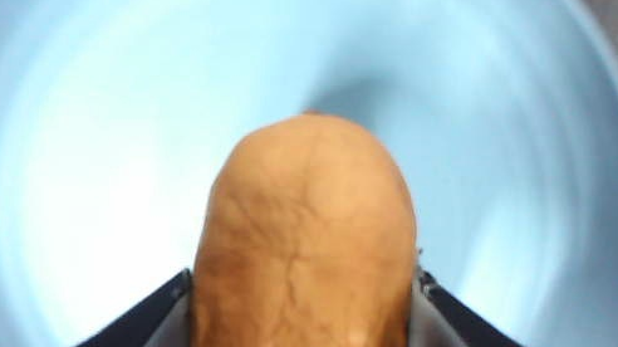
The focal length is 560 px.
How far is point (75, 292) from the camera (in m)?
0.182
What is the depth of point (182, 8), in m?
0.166
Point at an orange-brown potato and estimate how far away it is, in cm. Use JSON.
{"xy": [305, 260], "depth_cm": 10.7}
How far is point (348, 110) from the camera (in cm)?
17.0
